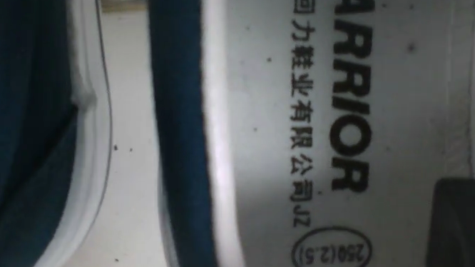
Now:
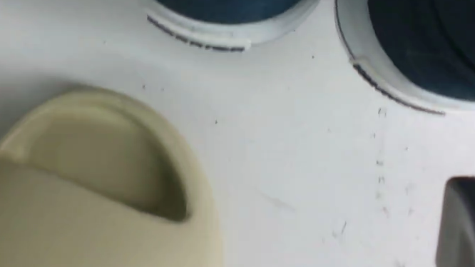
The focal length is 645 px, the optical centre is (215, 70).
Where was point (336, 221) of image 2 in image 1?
out of view
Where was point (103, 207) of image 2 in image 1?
out of view
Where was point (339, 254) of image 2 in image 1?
out of view
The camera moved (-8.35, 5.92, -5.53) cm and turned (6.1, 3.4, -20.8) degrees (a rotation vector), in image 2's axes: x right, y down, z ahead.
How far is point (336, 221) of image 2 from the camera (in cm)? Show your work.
In image 1: out of view, so can't triangulate
Estimated depth ~ 27.8 cm
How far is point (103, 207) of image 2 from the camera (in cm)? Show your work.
In image 1: out of view, so can't triangulate
Estimated depth ~ 23.2 cm
